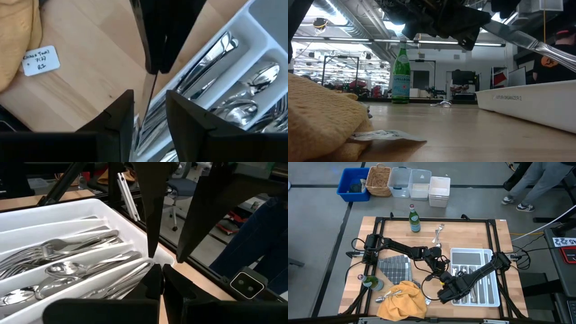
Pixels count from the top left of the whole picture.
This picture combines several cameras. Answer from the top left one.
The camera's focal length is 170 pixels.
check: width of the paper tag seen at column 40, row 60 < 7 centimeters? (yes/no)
yes
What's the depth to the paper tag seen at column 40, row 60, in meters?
0.246 meters
